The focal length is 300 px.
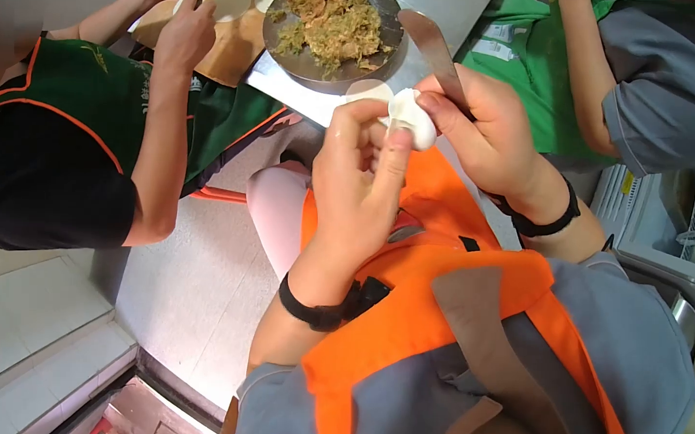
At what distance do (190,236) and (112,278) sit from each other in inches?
21.30

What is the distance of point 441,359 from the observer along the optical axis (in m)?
0.216

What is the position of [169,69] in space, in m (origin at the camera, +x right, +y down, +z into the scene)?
(-0.235, -0.208, 0.318)

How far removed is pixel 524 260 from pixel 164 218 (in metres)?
0.453

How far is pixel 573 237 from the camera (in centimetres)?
24.6

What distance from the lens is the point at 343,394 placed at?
19.8 centimetres

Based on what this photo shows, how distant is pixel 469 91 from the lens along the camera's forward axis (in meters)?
0.170

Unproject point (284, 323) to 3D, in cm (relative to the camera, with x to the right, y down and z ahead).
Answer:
(-6.5, 11.1, 29.4)

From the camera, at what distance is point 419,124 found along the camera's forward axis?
196 mm

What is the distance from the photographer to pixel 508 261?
0.821ft

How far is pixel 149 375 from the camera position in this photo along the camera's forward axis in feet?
4.053

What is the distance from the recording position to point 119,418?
4.362ft

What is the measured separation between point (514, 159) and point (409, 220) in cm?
33.7

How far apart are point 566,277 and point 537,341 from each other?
0.056 metres

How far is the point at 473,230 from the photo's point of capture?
1.626ft

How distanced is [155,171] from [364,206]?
30.3cm

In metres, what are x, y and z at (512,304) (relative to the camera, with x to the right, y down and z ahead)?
(0.142, 0.071, 0.219)
